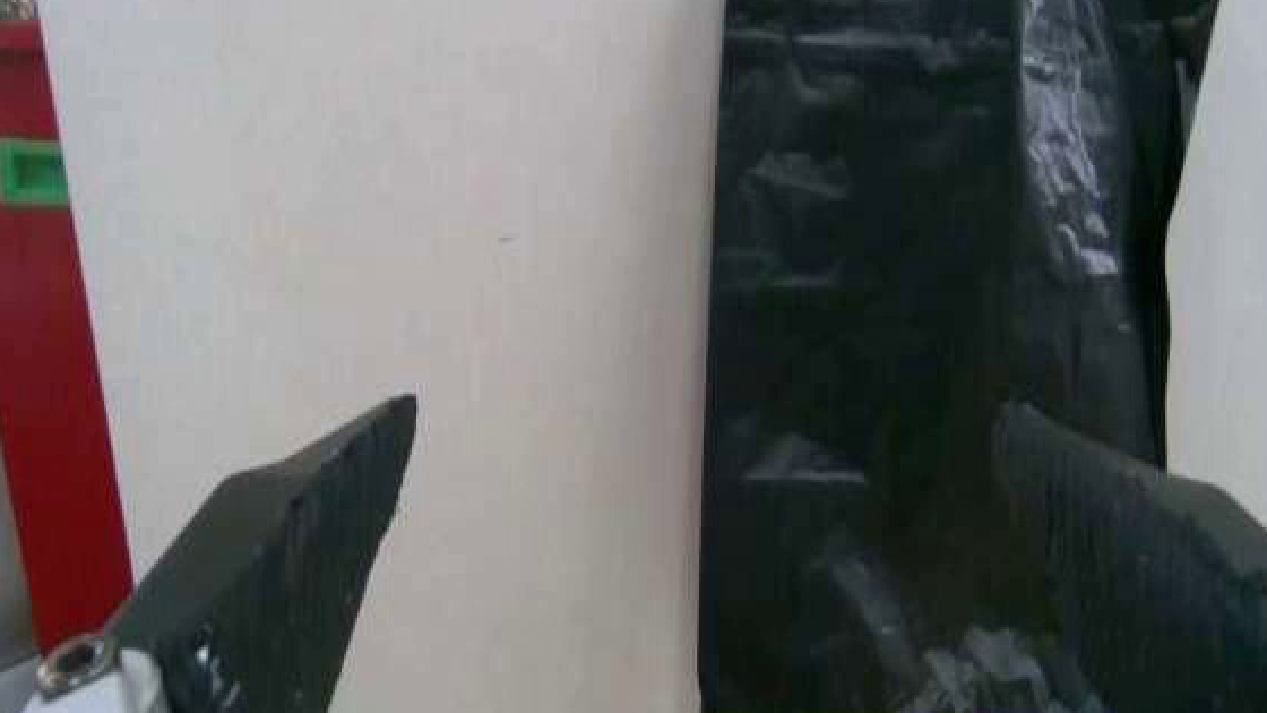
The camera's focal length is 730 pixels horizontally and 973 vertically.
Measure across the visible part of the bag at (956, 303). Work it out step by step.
Physical size ≈ 31.0 cm
Edge pixels: (711, 292), (1167, 313)
Apparent size = sqrt((1167 - 711)^2 + (313 - 292)^2) = 456 px
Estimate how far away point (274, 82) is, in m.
0.458
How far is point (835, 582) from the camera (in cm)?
48.1
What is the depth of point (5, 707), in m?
0.742
